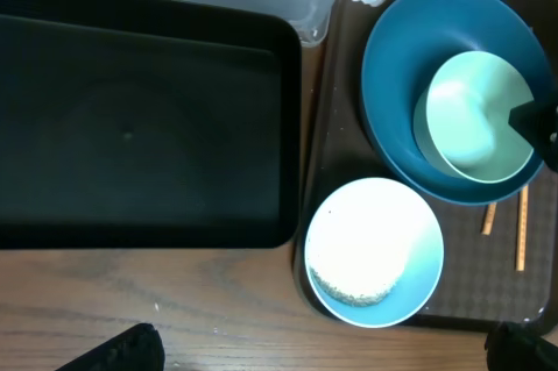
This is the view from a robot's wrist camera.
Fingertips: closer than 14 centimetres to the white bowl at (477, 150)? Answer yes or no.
no
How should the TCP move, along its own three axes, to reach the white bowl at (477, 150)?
right: 15.3 centimetres; down: 4.0 centimetres; forward: 29.4 centimetres
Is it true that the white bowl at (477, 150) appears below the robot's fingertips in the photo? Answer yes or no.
no
